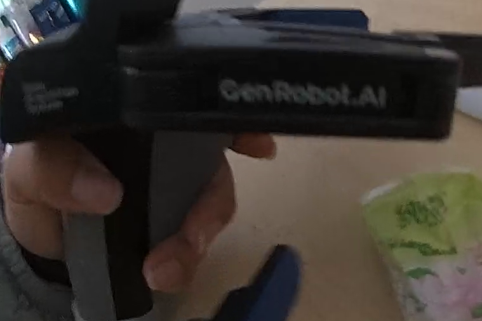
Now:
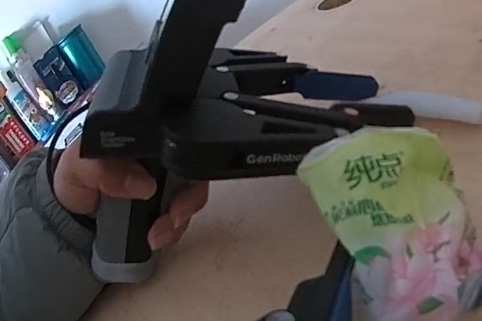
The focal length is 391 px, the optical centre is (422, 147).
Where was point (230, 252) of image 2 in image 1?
hidden
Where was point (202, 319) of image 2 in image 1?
out of view
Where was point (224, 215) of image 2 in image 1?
[264, 223]
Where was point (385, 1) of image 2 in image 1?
out of view
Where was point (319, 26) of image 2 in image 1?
out of view
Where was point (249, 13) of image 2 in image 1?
out of view
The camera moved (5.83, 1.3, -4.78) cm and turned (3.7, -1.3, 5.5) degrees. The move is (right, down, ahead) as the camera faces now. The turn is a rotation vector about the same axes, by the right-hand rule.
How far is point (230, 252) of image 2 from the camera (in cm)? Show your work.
Same point in image 1: hidden, so can't triangulate
Depth ≈ 20.4 cm
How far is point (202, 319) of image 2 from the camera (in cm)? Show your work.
Same point in image 1: out of view, so can't triangulate
Depth ≈ 17.3 cm
